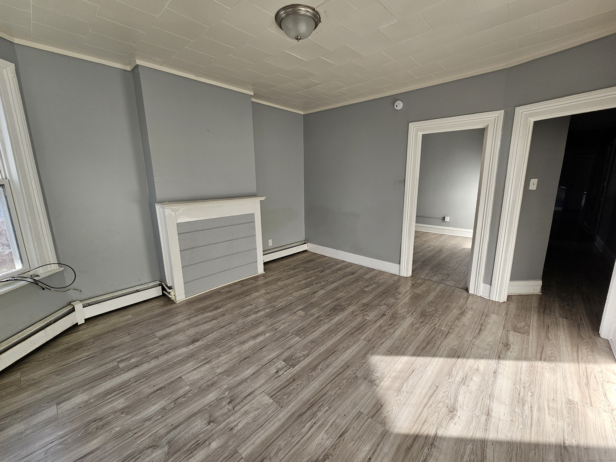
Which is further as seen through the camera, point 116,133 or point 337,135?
point 337,135

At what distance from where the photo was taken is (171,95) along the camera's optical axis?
107 inches

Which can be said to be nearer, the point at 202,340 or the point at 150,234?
the point at 202,340

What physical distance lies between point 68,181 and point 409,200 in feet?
12.8

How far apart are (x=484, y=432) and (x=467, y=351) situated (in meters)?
0.77

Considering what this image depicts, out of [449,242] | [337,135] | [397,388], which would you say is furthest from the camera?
[449,242]

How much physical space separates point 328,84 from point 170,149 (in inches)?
81.3

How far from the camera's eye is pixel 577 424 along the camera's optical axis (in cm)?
145

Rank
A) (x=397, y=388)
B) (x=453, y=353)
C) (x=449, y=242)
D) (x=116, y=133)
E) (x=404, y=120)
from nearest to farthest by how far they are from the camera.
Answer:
(x=397, y=388) < (x=453, y=353) < (x=116, y=133) < (x=404, y=120) < (x=449, y=242)

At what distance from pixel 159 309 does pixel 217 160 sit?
1.91 m

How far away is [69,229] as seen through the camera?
7.96ft

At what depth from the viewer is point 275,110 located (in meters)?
4.09

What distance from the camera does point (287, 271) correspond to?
3.89 metres

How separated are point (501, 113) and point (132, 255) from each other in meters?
4.35

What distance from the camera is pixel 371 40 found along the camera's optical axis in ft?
6.89

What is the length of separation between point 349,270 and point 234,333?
2140 mm

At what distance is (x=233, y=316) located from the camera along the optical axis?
2639mm

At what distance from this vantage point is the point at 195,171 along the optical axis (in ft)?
9.90

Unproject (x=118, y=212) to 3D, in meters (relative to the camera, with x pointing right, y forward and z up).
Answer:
(-2.07, 2.69, 0.20)

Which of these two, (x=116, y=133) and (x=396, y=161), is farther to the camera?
(x=396, y=161)

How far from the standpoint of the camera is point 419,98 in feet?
10.4

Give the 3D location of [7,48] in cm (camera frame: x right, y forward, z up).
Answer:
(-242, 199, 147)

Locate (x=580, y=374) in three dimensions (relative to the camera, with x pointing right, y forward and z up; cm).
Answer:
(201, 182, -106)
